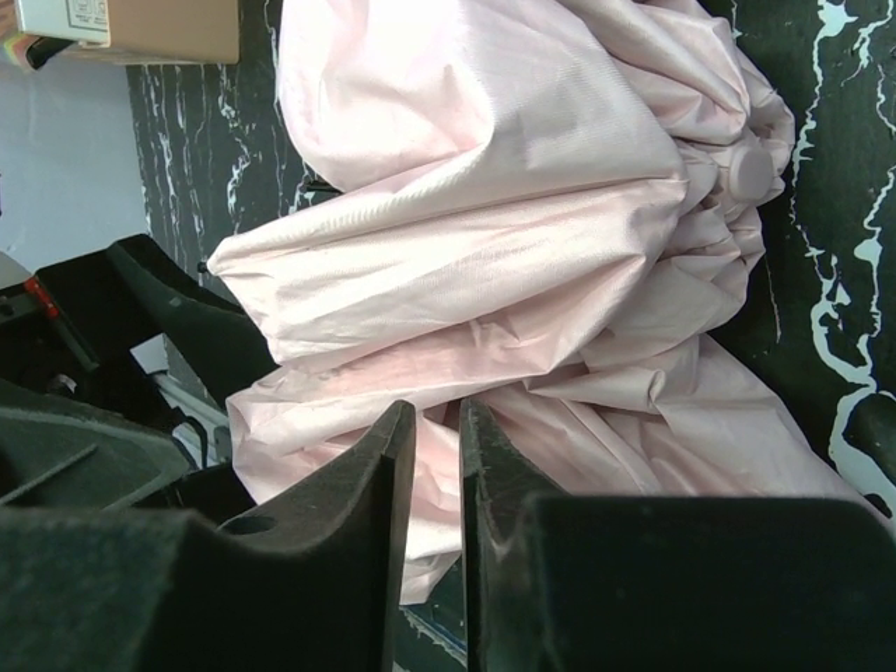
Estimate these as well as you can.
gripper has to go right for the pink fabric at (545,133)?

Yep.

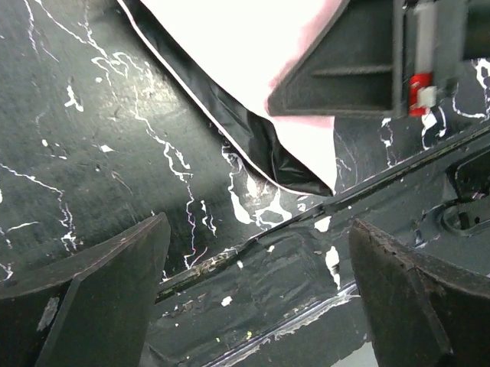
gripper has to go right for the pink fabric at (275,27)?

Yep.

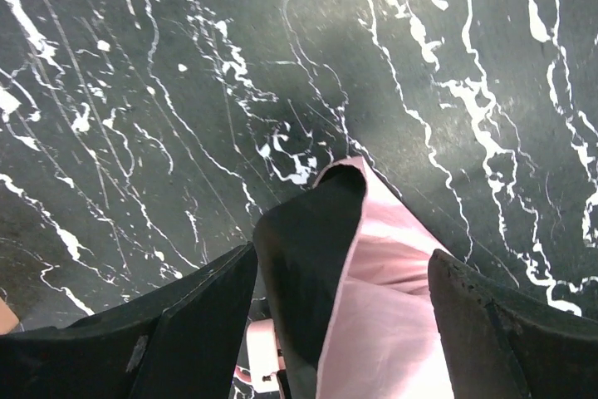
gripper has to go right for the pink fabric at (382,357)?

Yep.

